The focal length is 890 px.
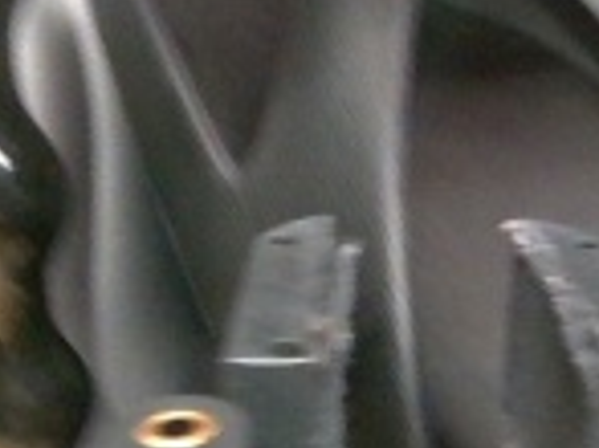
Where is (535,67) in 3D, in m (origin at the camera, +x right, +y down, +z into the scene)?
(0.063, -0.042, 0.235)

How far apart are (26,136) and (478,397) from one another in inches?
3.13

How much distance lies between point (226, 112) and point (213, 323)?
4.4 centimetres

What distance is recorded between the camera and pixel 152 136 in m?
0.189

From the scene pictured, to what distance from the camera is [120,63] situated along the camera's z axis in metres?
0.203

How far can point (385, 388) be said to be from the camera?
4.02 inches

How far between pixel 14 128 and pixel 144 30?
0.109 m

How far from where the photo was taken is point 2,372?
107mm

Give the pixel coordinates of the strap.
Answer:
(352, 18)

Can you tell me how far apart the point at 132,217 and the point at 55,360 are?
0.087 meters

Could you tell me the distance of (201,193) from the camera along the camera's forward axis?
0.174 m

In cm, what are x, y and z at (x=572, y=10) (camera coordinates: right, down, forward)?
(8.0, -6.2, 25.6)

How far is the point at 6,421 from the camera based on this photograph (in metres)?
0.106

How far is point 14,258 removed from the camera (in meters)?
0.098

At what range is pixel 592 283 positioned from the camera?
0.305 feet
